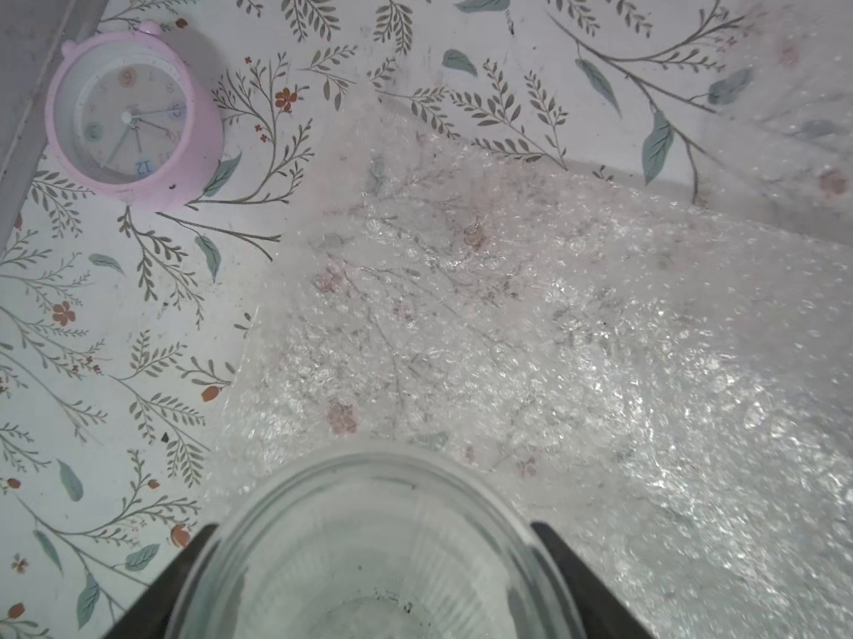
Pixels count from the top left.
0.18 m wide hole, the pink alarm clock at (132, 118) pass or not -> yes
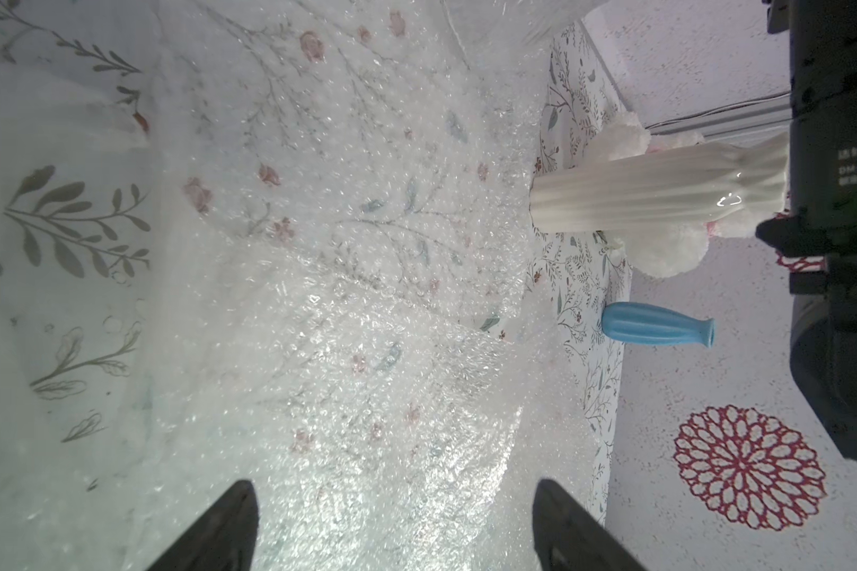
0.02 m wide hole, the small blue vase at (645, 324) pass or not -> no
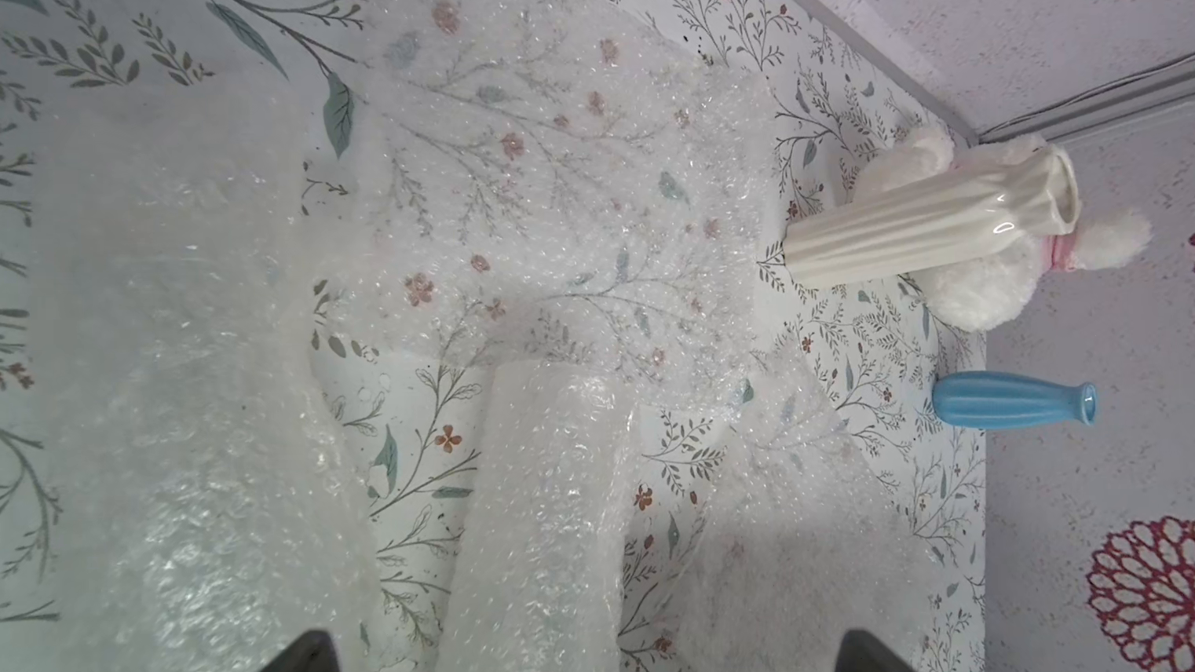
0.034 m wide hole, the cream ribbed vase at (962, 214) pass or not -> no
